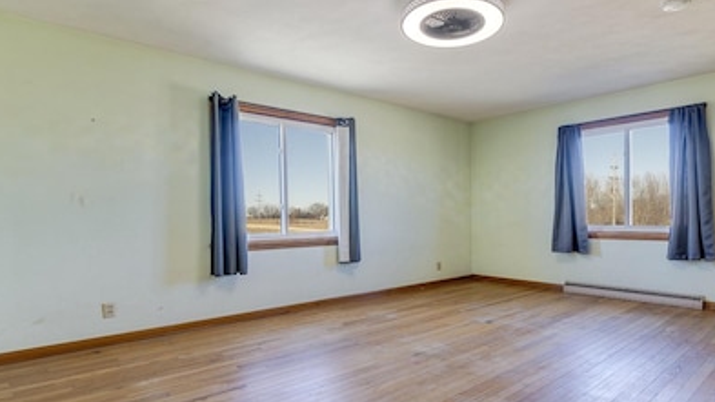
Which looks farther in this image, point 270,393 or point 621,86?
point 621,86

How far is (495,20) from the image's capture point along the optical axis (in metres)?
2.78

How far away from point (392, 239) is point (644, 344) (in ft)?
10.1

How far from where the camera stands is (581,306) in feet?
14.3

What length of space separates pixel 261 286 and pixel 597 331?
3.17 meters

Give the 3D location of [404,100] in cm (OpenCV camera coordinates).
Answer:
(63, -124, 539)

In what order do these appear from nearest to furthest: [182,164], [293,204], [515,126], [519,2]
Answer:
[519,2], [182,164], [293,204], [515,126]

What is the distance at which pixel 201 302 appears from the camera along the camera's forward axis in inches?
160

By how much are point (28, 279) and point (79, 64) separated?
166 cm

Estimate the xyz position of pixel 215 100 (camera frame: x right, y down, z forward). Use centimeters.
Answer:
(-125, -89, 408)

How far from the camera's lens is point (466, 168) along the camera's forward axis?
6436mm

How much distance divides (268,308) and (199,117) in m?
1.96

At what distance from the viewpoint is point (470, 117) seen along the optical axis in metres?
6.16

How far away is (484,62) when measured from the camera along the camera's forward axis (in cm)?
396

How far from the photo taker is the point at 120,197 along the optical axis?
372cm

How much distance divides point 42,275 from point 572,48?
4.55 meters

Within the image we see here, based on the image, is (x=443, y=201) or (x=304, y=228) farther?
(x=443, y=201)

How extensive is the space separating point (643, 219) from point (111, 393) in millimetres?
5267

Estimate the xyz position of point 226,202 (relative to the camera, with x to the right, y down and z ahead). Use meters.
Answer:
(-1.16, 0.03, 4.05)

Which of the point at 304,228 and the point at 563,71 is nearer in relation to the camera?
the point at 563,71

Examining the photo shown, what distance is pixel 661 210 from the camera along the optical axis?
4520 millimetres

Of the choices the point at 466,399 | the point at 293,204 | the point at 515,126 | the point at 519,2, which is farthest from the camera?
the point at 515,126

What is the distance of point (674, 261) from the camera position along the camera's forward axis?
4.30 meters
